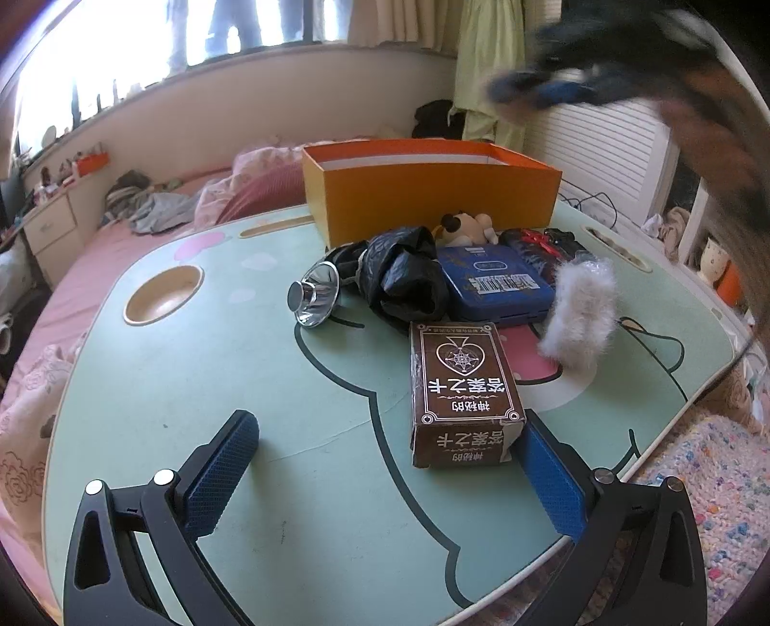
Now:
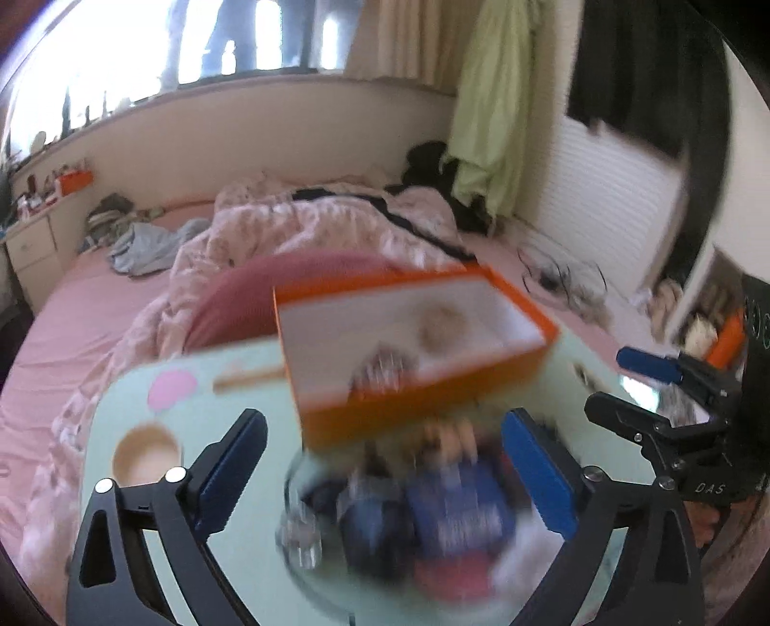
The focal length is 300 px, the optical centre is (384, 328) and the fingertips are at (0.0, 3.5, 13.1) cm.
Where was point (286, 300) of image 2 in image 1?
[315, 157]
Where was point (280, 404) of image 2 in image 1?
[306, 235]
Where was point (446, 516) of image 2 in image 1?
[478, 275]
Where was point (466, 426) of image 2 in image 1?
[484, 217]
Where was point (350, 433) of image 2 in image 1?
[372, 225]
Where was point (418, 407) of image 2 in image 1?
[435, 209]
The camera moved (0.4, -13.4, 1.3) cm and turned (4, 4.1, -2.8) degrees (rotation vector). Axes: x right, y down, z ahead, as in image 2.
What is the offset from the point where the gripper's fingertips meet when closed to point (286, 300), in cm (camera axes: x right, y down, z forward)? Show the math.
Same point in image 1: (315, 157)
Lens distortion: too large to triangulate
Estimated depth: about 26.1 cm
Right of the camera: about -8.9 cm
Down from the camera: about -2.5 cm
From the fingertips = (right, down, depth) - fingertips = (-8.9, -2.5, 26.1) - (0.0, 3.5, 13.1) = (-8.9, -6.0, 13.0) cm
Between the fingers? no
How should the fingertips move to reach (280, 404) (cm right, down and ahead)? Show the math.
Same point in image 1: (306, 235)
Lens distortion: too large to triangulate
Estimated depth: about 23.7 cm
Right of the camera: about -8.8 cm
Down from the camera: about 6.4 cm
From the fingertips = (right, down, depth) - fingertips = (-8.8, 6.4, 23.7) - (0.0, 3.5, 13.1) = (-8.8, 2.9, 10.6) cm
Between the fingers? no
